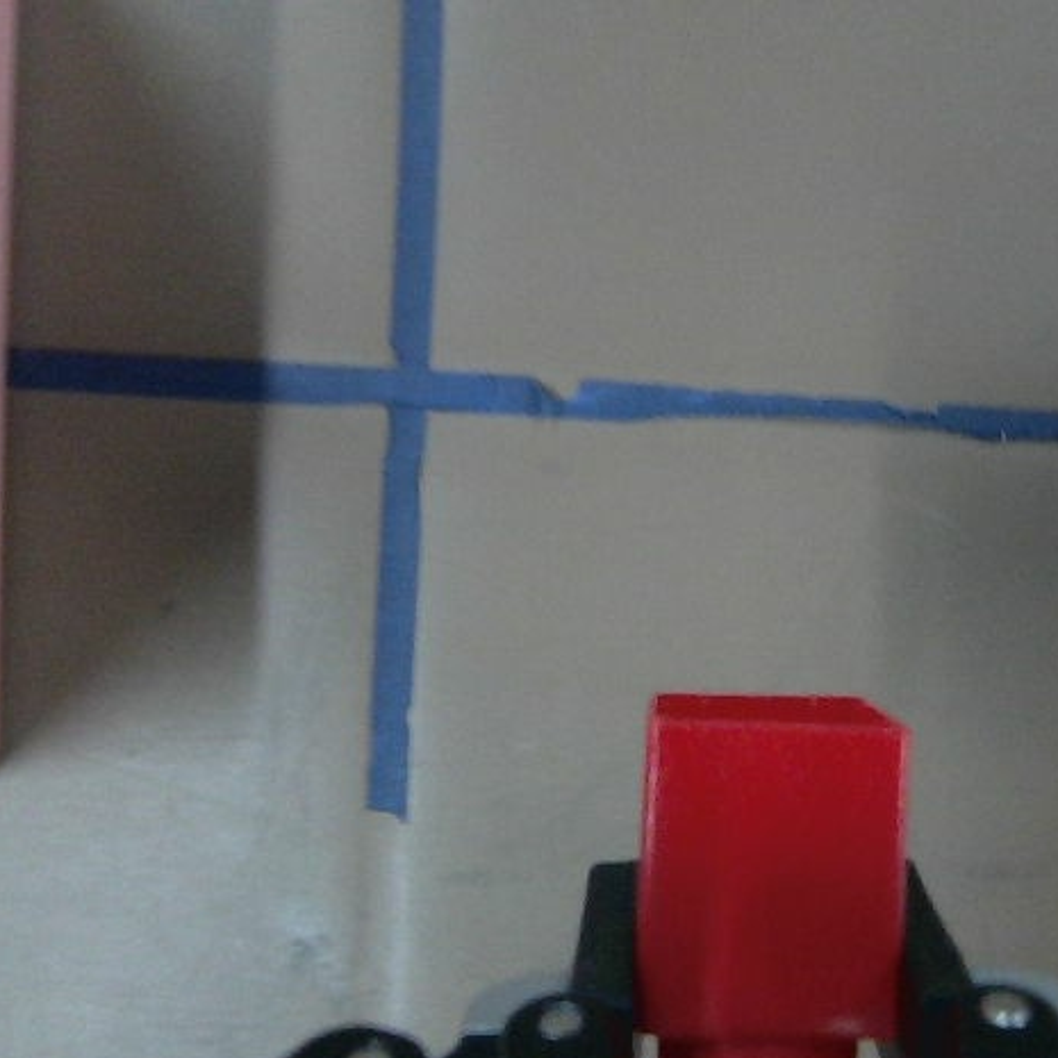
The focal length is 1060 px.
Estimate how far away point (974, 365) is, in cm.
26.5
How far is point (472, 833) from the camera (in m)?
0.262
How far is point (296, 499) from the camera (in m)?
0.259
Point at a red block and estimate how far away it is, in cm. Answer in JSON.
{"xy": [772, 870], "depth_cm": 12.7}
